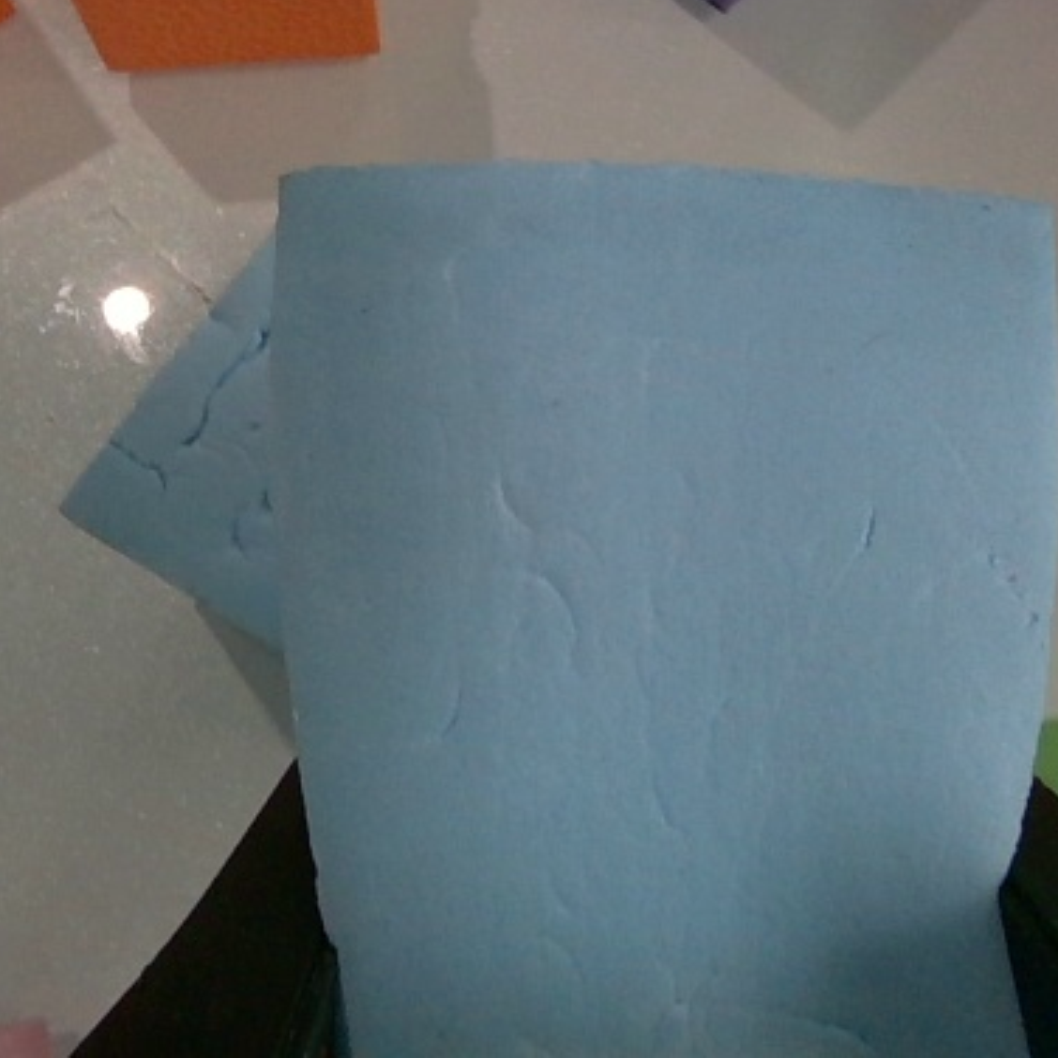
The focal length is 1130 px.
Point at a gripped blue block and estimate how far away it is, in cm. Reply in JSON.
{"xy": [671, 460], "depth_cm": 7.0}
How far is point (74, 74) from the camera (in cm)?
24.2
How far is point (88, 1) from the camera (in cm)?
21.5
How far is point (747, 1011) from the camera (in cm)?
6.7
